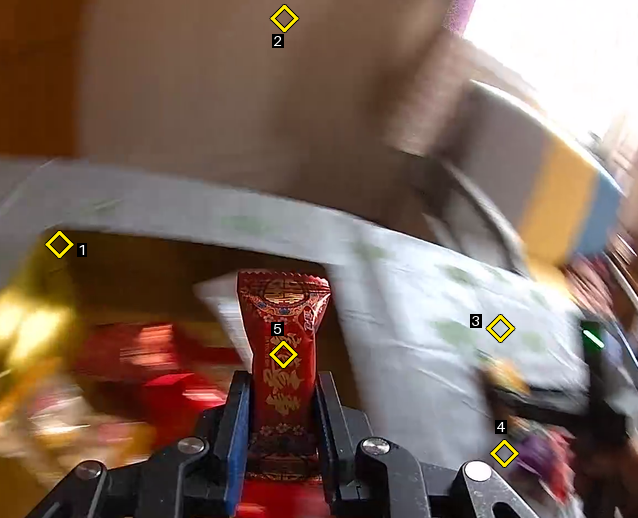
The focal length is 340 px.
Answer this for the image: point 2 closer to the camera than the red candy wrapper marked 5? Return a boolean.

false

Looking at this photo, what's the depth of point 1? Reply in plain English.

Roughly 0.242 m.

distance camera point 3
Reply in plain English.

0.429 m.

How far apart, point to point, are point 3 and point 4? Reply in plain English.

Around 0.204 m.

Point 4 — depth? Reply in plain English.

Estimated at 0.262 m.

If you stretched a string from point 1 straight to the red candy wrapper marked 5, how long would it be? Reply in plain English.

Somewhere around 0.266 m.

